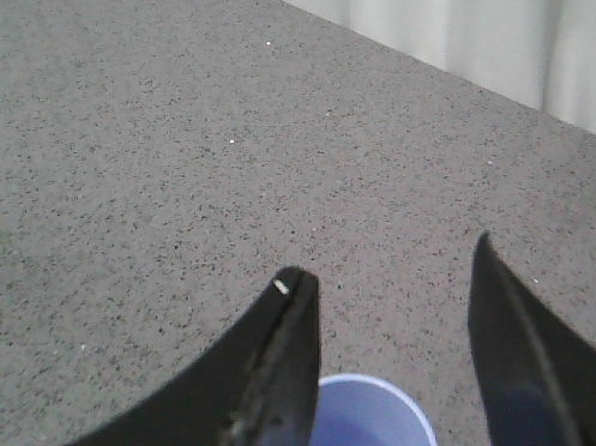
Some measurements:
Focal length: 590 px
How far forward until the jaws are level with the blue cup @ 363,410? Around 12cm.
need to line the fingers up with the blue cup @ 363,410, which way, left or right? Left.
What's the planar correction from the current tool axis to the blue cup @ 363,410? Left 1cm / down 15cm.
